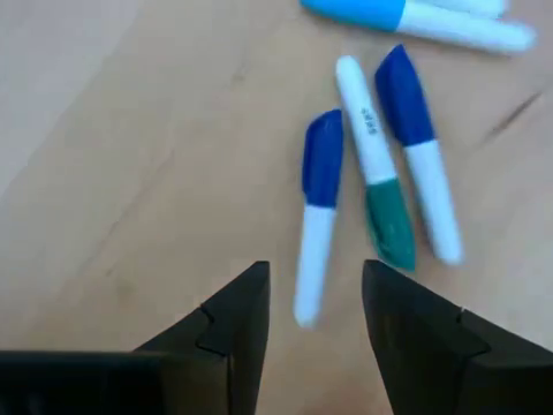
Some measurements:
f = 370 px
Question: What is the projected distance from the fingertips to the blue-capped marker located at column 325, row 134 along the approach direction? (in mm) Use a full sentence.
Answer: Counting only the direction the gripper points, the blue-capped marker located at column 325, row 134 is ahead of the jaw tips by 54 millimeters.

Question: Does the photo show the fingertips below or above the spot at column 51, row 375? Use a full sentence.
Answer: In the photo, the fingertips are above the spot at column 51, row 375.

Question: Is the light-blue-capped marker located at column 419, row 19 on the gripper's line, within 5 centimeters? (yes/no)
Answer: No

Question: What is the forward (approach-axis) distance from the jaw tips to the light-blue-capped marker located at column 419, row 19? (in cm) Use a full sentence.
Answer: Depth-wise, along the approach, the light-blue-capped marker located at column 419, row 19 lies in front of the fingers by 6.3 centimeters.

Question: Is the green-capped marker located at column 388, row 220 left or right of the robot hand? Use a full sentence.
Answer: In this image, the green-capped marker located at column 388, row 220 sits on the gripper's right.

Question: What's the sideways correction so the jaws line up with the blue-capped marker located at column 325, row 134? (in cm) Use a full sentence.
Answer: Measured sideways from the fingers, the position of the blue-capped marker located at column 325, row 134 is 1.2 centimeters right.

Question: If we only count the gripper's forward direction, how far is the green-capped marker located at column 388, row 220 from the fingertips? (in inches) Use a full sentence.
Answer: For the fingertips to be even with the green-capped marker located at column 388, row 220, the arm must advance 1.8 inches.

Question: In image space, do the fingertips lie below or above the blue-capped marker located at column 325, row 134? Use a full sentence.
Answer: The fingertips appear below the blue-capped marker located at column 325, row 134 in the picture.

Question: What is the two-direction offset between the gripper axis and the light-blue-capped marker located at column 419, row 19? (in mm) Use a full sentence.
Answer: The in-plane displacement from the gripper axis to the light-blue-capped marker located at column 419, row 19 amounts to 47 millimeters right and 76 millimeters up.

